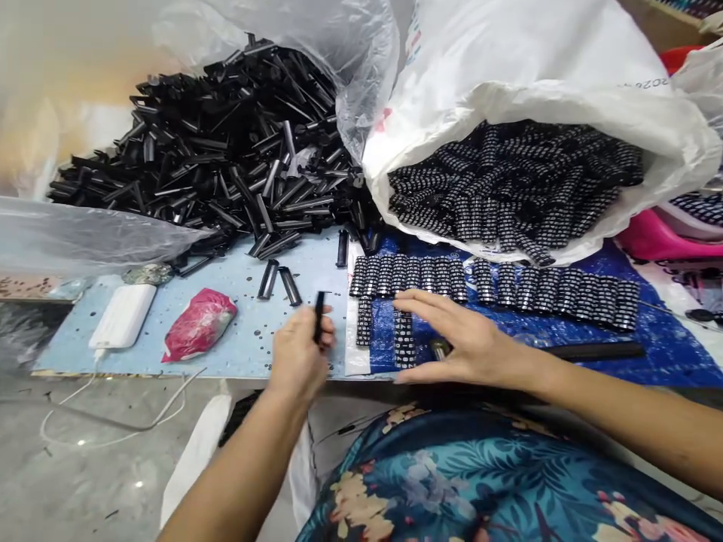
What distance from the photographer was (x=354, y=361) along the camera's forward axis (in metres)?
0.338

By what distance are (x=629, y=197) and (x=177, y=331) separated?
0.732m

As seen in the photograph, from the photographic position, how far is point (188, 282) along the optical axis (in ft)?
1.470

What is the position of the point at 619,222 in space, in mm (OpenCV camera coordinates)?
(333, -85, 340)

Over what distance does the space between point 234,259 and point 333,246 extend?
206mm

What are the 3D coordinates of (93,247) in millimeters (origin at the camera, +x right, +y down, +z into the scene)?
(-474, -56, 369)

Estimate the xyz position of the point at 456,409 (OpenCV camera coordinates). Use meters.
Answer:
(0.127, 0.251, 0.336)

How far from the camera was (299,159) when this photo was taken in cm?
45.8

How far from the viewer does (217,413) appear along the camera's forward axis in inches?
15.05

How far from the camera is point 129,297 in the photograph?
39.9 centimetres

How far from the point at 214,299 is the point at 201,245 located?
0.662ft

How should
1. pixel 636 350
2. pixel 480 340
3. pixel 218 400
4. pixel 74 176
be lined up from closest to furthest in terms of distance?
pixel 480 340, pixel 636 350, pixel 218 400, pixel 74 176

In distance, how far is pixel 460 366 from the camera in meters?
0.238

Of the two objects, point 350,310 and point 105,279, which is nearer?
point 350,310

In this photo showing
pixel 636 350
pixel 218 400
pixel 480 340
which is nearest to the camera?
pixel 480 340

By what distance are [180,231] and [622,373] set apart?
28.95 inches

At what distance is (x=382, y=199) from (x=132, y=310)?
50.7 centimetres

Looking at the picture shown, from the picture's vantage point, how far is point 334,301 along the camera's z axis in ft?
1.296

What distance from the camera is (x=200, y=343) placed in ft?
1.098

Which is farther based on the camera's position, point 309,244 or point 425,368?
point 309,244

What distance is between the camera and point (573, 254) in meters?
0.402

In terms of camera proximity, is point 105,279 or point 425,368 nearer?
point 425,368

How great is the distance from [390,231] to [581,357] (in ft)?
1.170
